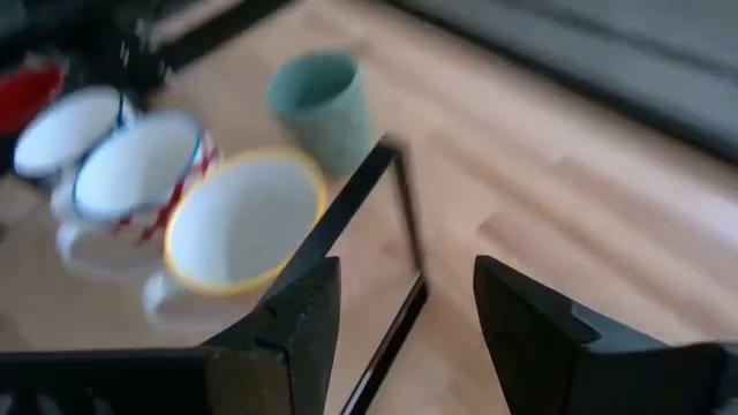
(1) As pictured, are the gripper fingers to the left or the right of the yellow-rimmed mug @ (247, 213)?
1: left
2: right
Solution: 2
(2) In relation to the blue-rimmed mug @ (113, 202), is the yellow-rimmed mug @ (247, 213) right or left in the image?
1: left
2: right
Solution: 2
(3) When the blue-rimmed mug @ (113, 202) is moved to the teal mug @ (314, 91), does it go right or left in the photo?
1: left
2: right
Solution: 2
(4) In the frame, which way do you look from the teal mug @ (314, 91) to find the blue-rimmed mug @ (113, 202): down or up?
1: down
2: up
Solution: 1
